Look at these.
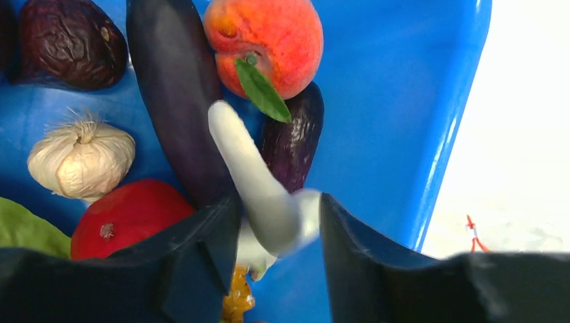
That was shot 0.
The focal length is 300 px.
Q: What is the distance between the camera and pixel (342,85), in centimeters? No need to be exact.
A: 21 centimetres
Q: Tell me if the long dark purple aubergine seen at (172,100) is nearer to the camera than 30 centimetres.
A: yes
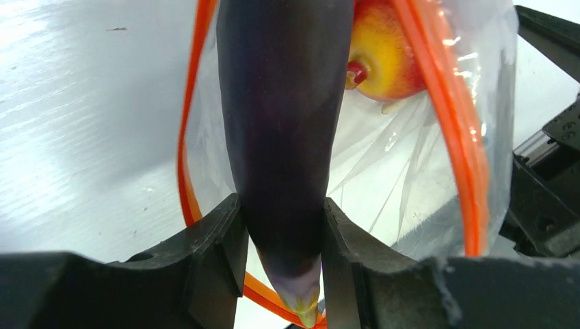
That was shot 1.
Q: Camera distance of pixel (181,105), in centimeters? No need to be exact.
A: 17 centimetres
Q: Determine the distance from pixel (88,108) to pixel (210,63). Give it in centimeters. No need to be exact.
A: 7 centimetres
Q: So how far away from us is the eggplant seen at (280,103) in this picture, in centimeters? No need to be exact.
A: 10 centimetres
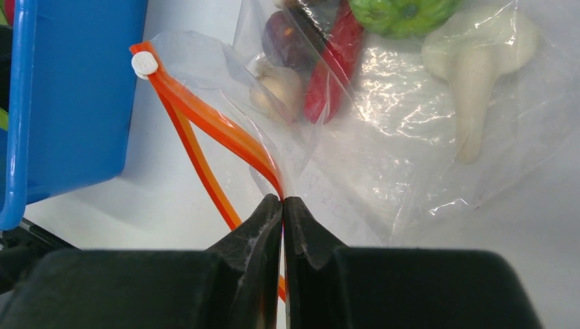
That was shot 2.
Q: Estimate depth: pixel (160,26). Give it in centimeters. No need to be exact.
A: 34 centimetres
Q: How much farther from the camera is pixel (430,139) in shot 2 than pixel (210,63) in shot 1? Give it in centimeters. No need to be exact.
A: 5 centimetres
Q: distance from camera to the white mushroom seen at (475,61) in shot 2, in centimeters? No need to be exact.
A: 20 centimetres
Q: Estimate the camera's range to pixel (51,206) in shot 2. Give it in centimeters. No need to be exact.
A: 46 centimetres
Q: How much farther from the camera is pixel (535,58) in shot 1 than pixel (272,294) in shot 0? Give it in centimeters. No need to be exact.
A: 11 centimetres
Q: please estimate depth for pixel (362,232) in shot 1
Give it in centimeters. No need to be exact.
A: 9 centimetres
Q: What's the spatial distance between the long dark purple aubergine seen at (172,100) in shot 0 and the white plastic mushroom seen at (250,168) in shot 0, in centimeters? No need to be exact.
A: 6 centimetres
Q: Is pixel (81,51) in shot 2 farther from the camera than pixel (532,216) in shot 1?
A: yes
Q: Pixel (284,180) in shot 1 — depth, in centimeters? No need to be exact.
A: 11 centimetres
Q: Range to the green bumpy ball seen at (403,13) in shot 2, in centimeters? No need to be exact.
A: 19 centimetres
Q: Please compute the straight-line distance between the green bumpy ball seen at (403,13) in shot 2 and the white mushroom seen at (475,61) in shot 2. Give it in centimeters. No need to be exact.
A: 6 centimetres
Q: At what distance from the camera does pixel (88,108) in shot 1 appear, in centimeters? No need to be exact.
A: 15 centimetres
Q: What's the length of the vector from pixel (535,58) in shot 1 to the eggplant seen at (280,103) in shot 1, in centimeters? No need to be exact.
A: 43 centimetres
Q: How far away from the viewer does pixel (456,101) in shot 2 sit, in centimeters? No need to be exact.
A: 21 centimetres
